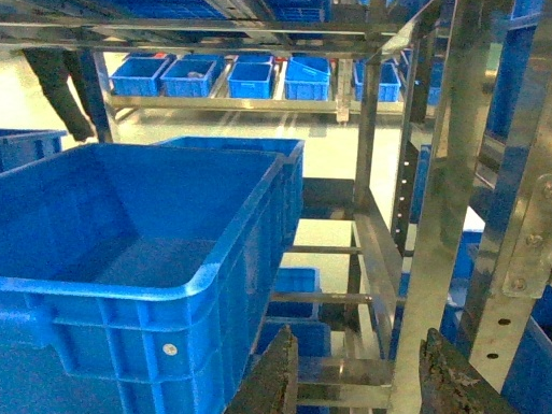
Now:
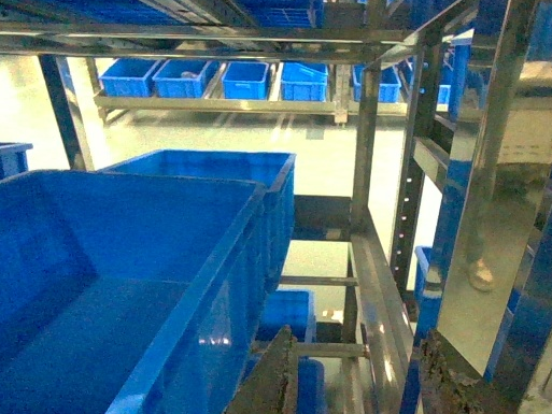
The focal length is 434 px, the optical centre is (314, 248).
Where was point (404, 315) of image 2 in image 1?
[402, 268]
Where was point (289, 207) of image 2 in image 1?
[300, 185]
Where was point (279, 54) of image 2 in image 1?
[291, 47]
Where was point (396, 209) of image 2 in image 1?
[395, 191]
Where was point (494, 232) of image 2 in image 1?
[455, 152]
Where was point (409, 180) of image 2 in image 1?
[406, 163]
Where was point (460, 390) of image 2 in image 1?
on the gripper
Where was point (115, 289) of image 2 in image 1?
[154, 246]
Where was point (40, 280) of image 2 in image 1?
[92, 236]
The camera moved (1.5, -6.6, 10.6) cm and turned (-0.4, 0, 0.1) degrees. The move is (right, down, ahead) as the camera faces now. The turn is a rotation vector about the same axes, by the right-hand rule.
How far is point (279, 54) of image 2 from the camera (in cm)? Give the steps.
Same point in image 1: (291, 47)
Lens distortion: small
Without the rotation = (291, 47) rotated by (0.4, 0, -0.1) degrees = (291, 43)
Shift in x = 291 - 279 = 12 px
Pixels from centre = 291 - 314 = -23 px
Depth = (focal length * move right - pixels from centre * move ahead) / shift = (434 * 1.5 - (-23) * 10.6) / 12 = (651 - (-243.8)) / 12 = 894.8 / 12 = 74.6 cm
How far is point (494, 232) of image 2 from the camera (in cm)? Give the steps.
Same point in image 1: (455, 152)
Lens distortion: small
Without the rotation = (455, 152) rotated by (0.4, 0, -0.1) degrees = (455, 149)
Shift in y = 149 - 232 = -83 px
Pixels from centre = 149 - 248 = -99 px
Depth = (focal length * move down - pixels from centre * move ahead) / shift = (434 * (-6.6) - (-99) * 10.6) / (-83) = (-2864.4 - (-1049.4)) / (-83) = -1815 / (-83) = 21.9 cm
